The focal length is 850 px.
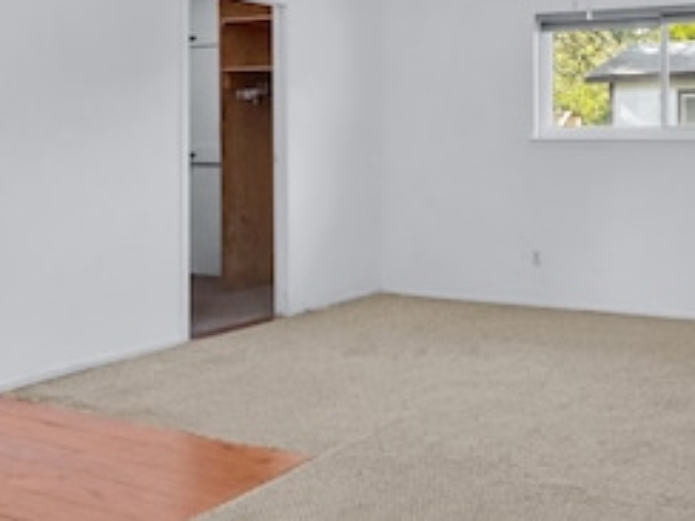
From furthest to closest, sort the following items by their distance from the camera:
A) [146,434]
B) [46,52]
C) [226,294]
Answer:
[226,294]
[46,52]
[146,434]

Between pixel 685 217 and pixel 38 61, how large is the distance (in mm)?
3630

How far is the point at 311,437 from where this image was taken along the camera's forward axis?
135 inches

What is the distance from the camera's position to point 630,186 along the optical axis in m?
5.27

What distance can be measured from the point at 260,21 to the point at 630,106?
313cm

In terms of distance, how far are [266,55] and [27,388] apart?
3.54m

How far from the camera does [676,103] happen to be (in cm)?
514

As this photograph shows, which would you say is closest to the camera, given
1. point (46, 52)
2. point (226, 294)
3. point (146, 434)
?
point (146, 434)

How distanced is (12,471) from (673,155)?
3.80 meters

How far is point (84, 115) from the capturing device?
14.8 feet

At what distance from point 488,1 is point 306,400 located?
10.4ft

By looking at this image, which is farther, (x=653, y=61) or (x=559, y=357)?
(x=653, y=61)

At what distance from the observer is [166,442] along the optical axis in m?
3.51

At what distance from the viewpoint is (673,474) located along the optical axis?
2751mm

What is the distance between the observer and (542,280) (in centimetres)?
573

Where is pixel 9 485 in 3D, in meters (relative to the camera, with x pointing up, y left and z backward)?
(-0.70, 1.03, -3.23)

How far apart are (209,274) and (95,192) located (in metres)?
3.15

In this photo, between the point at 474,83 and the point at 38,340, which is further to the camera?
the point at 474,83

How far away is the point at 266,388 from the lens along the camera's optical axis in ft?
13.5

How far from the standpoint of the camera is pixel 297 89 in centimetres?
565

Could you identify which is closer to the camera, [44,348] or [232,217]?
[44,348]

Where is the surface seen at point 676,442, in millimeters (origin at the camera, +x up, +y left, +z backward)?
(-676, -1202, -3024)

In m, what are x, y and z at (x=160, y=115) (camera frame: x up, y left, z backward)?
(0.79, 0.94, -4.84)
